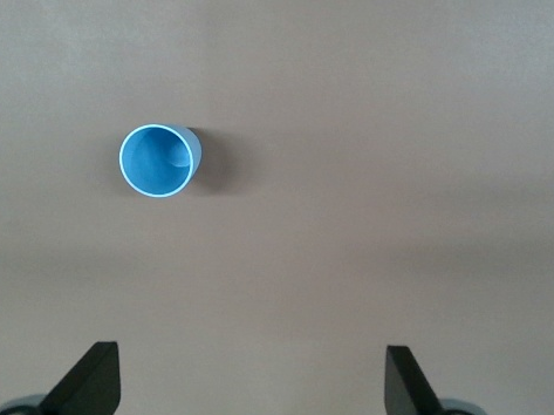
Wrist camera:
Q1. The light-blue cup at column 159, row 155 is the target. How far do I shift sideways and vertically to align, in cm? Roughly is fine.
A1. left: 15 cm; up: 5 cm

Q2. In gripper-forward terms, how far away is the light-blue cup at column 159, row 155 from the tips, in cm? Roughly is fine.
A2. 42 cm

